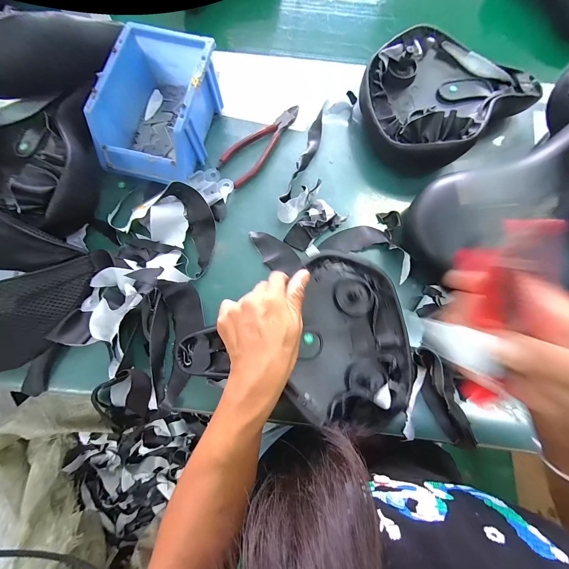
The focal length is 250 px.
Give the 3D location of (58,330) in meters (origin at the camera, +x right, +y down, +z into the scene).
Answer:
(-0.255, 0.052, 0.286)

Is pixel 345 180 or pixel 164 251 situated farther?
pixel 345 180

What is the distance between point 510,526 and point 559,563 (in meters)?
0.020

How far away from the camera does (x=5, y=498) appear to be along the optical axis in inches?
22.50

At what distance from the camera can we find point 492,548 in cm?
13.6

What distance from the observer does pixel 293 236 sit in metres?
0.343

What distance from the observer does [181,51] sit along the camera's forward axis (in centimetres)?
33.1

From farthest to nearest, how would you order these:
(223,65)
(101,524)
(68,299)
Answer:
(101,524), (223,65), (68,299)

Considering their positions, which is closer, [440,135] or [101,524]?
[440,135]

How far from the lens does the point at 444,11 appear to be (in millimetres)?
720

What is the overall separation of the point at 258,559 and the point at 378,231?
1.106 feet

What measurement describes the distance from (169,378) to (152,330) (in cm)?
6.2

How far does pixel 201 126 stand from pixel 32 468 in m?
0.803

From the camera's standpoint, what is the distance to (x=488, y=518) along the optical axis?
0.150 m

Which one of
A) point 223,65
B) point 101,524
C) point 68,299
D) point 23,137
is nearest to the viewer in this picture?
point 68,299

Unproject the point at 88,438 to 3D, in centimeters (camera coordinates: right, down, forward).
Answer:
(-47.5, 37.3, 61.6)

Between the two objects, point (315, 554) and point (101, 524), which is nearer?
point (315, 554)

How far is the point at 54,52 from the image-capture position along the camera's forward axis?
301 millimetres

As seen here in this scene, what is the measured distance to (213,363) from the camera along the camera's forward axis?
10.82 inches

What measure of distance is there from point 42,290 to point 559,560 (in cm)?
45.6

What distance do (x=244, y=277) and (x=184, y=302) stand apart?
0.083 m

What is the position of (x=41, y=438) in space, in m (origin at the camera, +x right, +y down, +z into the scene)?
(-0.575, 0.364, 0.602)

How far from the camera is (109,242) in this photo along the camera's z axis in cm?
34.6
